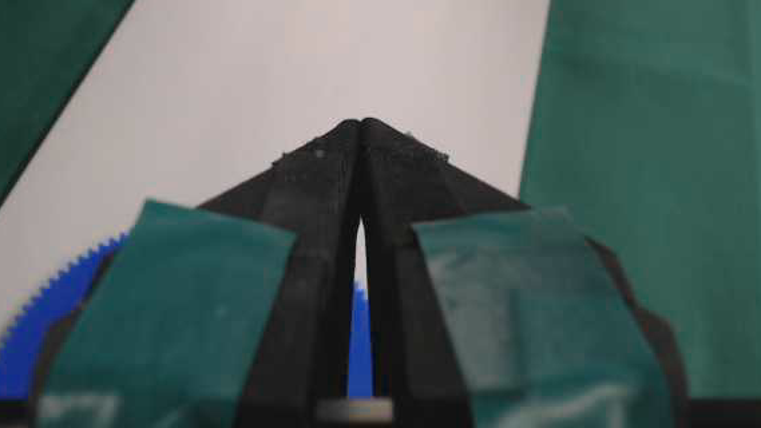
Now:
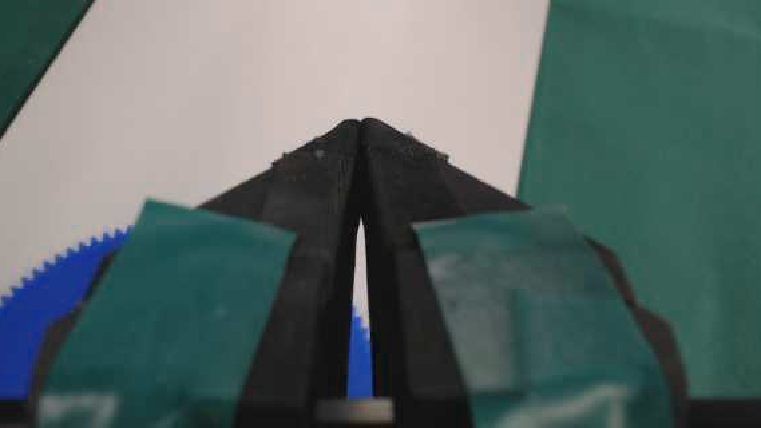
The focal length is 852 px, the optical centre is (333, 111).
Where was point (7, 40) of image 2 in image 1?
[14, 98]
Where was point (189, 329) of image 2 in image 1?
on the gripper
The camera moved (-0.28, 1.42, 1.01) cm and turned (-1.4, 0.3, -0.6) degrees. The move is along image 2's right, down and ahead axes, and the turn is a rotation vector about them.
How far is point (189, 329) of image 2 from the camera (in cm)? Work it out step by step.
In image 1: it moves with the camera, so can't triangulate
Estimated depth ≈ 7.1 cm
